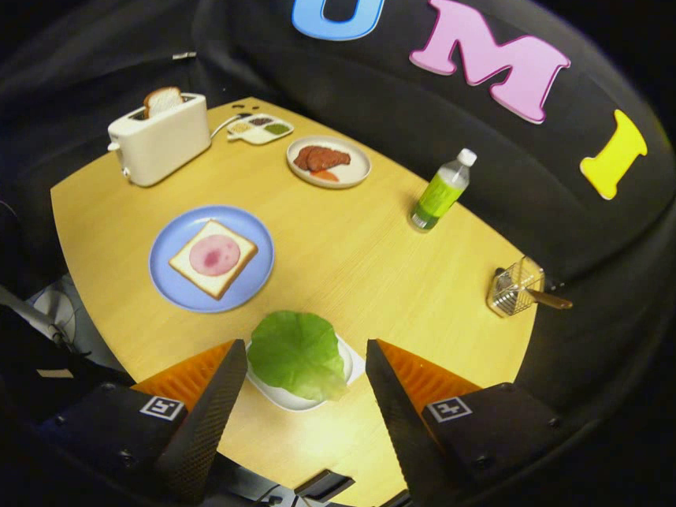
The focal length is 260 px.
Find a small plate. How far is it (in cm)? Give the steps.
Position in the image: (351, 173)
Opposite edges: (286, 156), (370, 167)
Span in the image = √((370 − 286)² + (167 − 156)²) = 85 px
Physical span ≈ 20.2 cm
Distance = focal length × physical span ÷ span in the image = 260 × 20.2 ÷ 85 = 61.8 cm
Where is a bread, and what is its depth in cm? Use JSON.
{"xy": [214, 280], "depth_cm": 35.5}
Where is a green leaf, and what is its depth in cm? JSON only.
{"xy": [295, 359], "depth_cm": 29.8}
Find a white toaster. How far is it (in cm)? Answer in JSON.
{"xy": [158, 142], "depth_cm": 41.3}
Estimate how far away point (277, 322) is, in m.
0.331
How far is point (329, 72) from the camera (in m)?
0.585
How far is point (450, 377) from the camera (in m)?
0.091
